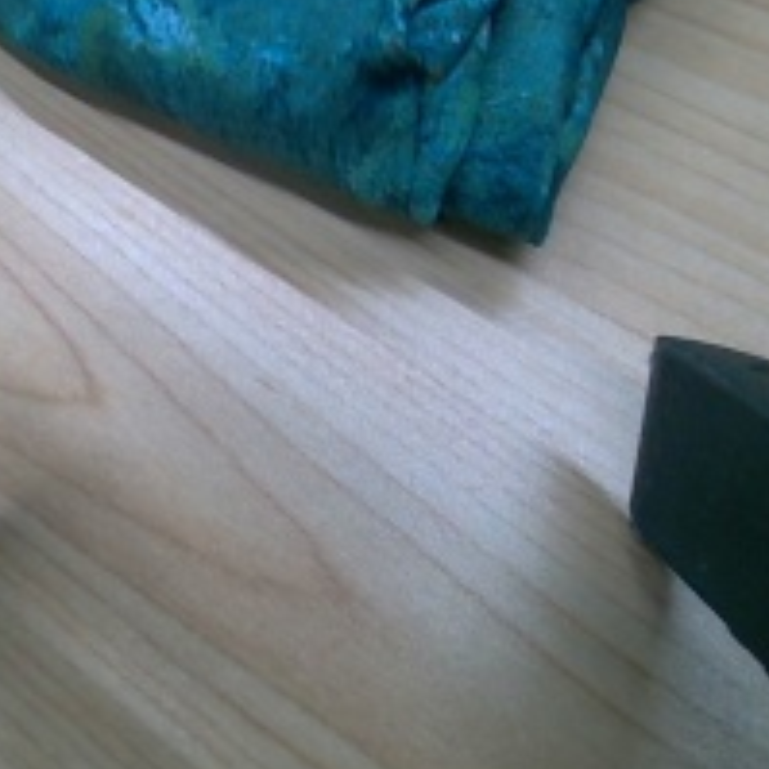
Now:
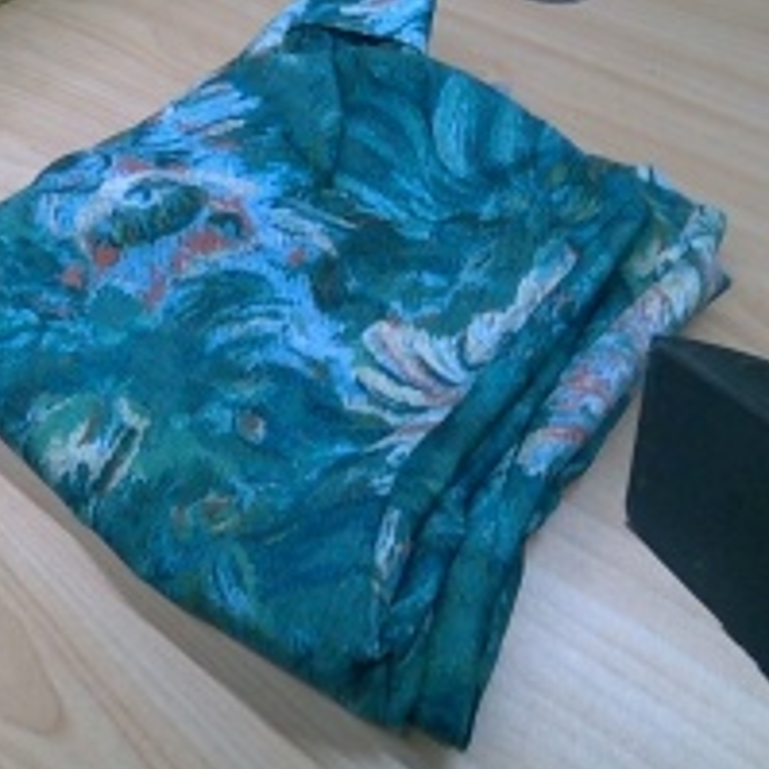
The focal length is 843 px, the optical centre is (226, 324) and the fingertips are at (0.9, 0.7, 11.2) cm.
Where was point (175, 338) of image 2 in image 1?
out of view
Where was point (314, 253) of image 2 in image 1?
out of view
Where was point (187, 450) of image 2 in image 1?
out of view
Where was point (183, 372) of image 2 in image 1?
out of view
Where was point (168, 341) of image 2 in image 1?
out of view
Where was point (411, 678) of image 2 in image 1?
[456, 116]
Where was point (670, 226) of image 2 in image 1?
out of view
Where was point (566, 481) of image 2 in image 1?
out of view
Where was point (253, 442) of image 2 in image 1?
out of view
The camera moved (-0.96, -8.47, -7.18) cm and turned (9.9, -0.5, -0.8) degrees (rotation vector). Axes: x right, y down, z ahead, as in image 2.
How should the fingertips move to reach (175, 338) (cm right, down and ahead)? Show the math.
In image 1: out of view, so can't triangulate
Depth by eye ≈ 25.4 cm
Right of the camera = (x − centre x) × depth ÷ focal length = (175 − 226) × 25.4 ÷ 843 = -1.5 cm
Down from the camera = (y − centre y) × depth ÷ focal length = (338 − 324) × 25.4 ÷ 843 = 0.4 cm
Offset = (right, down, depth) − fingertips = (-1.5, 0.4, 25.4) − (0.9, 0.7, 11.2) = (-2.4, -0.3, 14.2) cm
Between the fingers? no
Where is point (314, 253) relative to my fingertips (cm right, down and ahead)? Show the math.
In image 1: out of view, so can't triangulate
Depth by eye ≈ 26.3 cm
Right of the camera = (x − centre x) × depth ÷ focal length = (314 − 226) × 26.3 ÷ 843 = 2.7 cm
Down from the camera = (y − centre y) × depth ÷ focal length = (253 − 324) × 26.3 ÷ 843 = -2.2 cm
Offset = (right, down, depth) − fingertips = (2.7, -2.2, 26.3) − (0.9, 0.7, 11.2) = (1.8, -2.9, 15.1) cm
Between the fingers? no
